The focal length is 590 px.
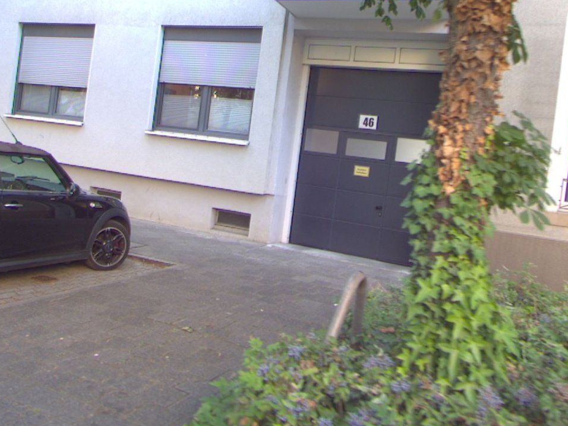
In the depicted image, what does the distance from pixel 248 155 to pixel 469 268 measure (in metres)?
7.26

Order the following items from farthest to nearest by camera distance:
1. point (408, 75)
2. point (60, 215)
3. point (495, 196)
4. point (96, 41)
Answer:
point (96, 41)
point (408, 75)
point (60, 215)
point (495, 196)

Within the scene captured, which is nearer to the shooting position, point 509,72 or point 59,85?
point 509,72

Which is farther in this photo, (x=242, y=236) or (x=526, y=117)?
(x=242, y=236)

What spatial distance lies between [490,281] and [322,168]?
23.9 feet

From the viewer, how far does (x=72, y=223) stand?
258 inches

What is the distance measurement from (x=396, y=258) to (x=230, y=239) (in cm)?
278

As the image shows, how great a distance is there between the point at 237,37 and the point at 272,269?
421cm

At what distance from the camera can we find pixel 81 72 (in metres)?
11.5

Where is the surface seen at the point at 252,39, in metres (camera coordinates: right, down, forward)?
(-0.55, -2.87, 9.93)

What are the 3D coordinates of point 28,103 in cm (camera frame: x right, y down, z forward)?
(-543, -224, 1234)

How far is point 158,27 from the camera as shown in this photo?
34.9ft

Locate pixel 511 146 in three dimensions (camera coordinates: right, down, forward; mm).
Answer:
(1171, -329, 3002)

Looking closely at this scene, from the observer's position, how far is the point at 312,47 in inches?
393

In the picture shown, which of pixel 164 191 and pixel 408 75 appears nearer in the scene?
pixel 408 75

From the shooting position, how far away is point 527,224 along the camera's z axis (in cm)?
278

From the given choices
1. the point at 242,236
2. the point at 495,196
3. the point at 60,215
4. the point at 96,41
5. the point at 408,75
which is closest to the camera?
the point at 495,196

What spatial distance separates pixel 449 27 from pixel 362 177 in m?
6.83

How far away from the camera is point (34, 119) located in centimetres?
1183

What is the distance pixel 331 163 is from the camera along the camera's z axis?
9985 millimetres

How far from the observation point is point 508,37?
283cm

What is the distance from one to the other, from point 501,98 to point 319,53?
7.33 metres

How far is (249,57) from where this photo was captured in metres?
9.97
